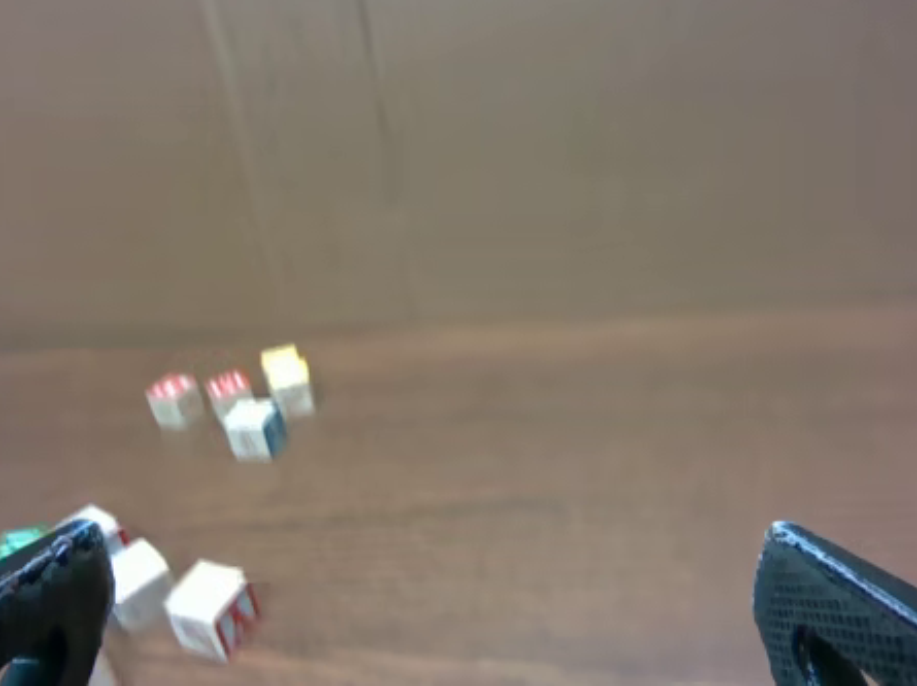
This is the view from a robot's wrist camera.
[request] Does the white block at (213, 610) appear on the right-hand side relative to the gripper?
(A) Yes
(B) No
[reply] (B) No
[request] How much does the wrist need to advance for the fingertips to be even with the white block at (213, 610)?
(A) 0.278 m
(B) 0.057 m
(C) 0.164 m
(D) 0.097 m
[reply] (C) 0.164 m
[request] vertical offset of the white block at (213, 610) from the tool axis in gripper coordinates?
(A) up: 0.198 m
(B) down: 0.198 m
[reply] (B) down: 0.198 m
